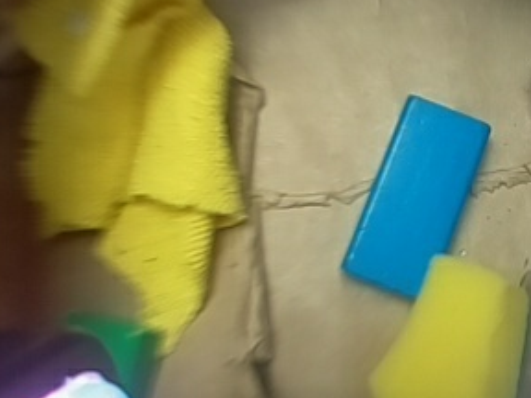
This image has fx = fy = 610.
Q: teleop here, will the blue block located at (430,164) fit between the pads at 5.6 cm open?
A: yes
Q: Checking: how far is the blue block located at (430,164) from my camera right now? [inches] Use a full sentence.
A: The camera is separated from the blue block located at (430,164) by 8 in.
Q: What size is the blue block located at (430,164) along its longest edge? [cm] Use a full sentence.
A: The actual length of the blue block located at (430,164) is close to 6 cm.
